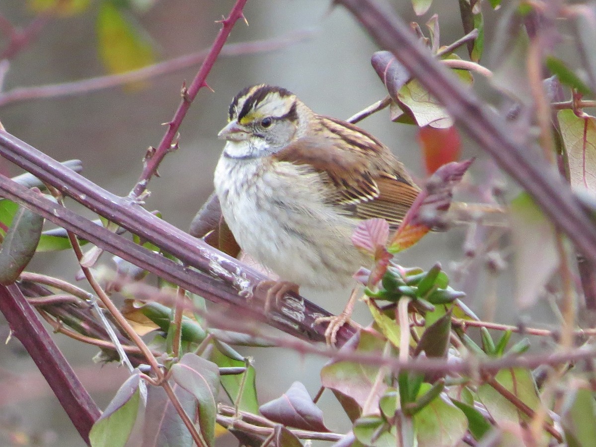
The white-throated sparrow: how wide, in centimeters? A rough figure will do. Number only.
7

